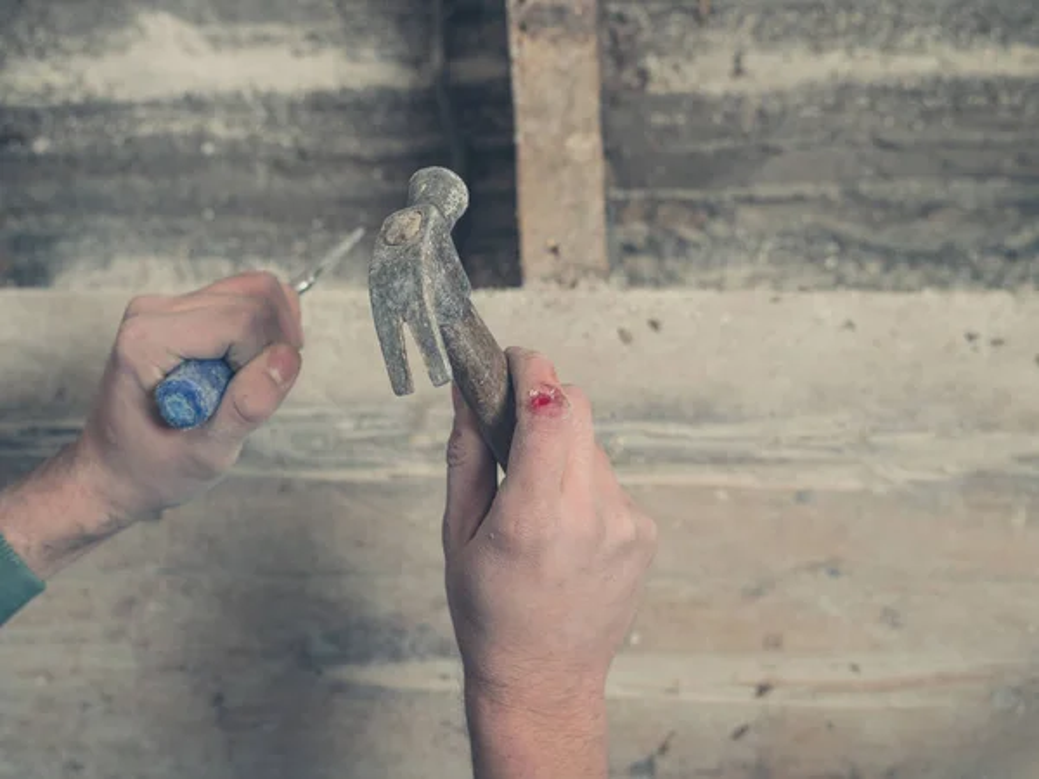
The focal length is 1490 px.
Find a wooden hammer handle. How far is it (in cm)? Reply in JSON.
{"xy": [484, 379], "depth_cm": 71.8}
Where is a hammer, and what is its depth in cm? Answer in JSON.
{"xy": [438, 307], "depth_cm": 68.6}
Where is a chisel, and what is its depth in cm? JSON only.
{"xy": [215, 376], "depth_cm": 79.5}
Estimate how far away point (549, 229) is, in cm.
94.9
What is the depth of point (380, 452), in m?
0.969
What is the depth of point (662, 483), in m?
0.951
